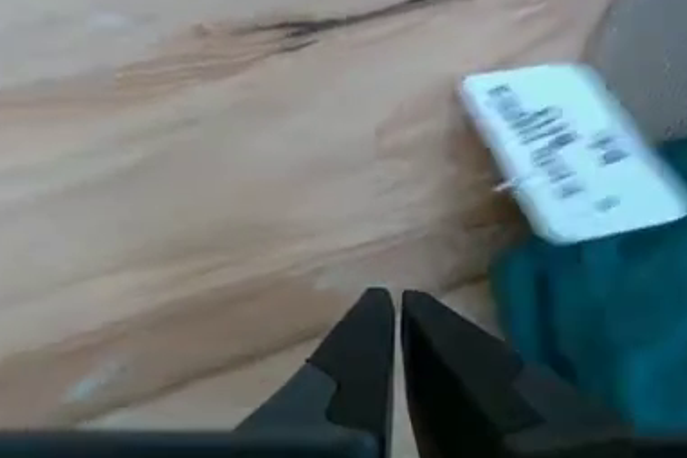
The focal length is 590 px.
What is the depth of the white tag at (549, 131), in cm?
14.2
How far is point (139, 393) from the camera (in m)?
0.122
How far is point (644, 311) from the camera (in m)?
0.138
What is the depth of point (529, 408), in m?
0.063
